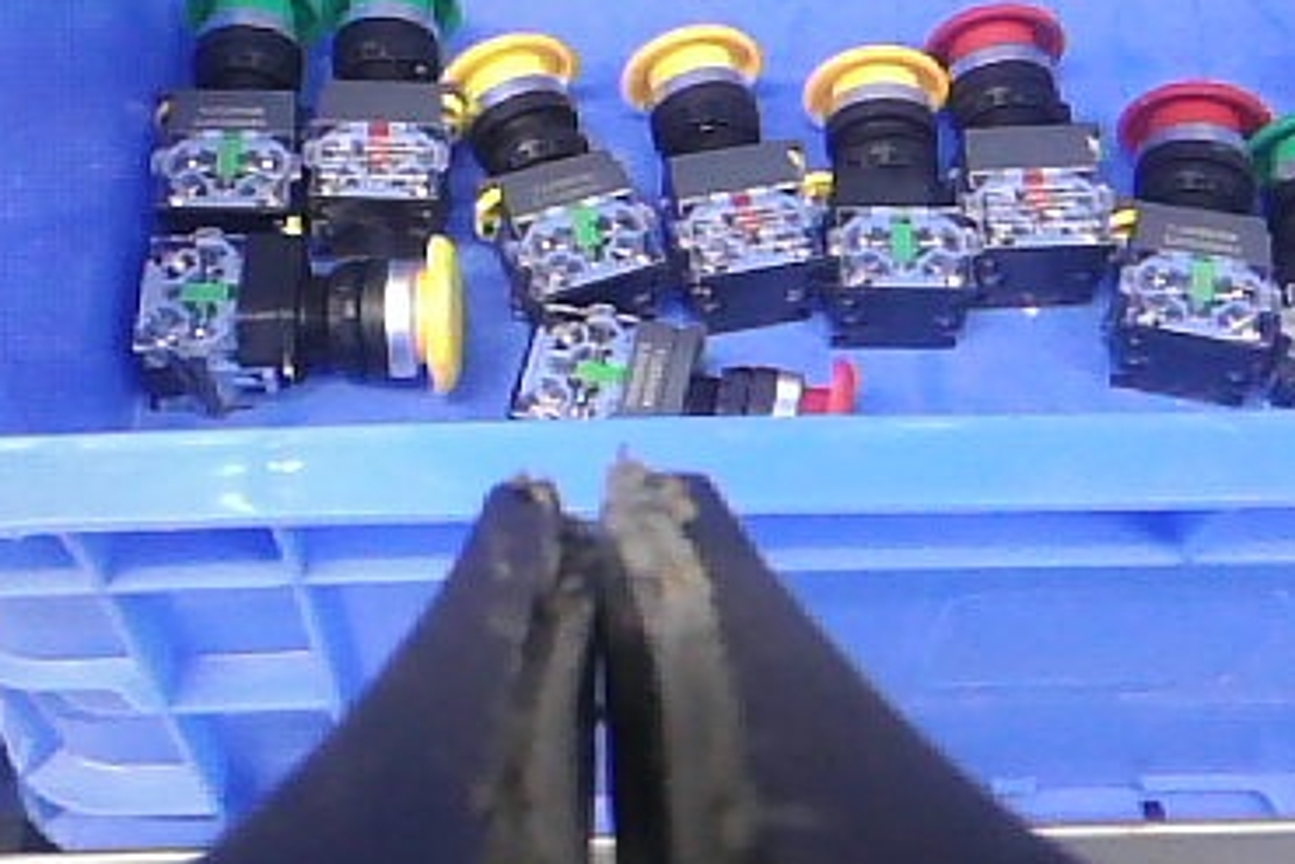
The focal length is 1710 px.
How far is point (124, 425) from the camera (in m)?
0.40
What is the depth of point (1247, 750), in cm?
34.6
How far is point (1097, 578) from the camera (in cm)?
27.5
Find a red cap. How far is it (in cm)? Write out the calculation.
Location: (1013, 19)
Opposite edges: (931, 36), (1061, 27)
Size in pixels = sqrt((1061 - 931)^2 + (36 - 27)^2) = 130 px
Real size ≈ 3.5 cm
Distance from the camera = focal length * real size / size in pixels = 1710 * 3.5 / 130 = 46.0 cm
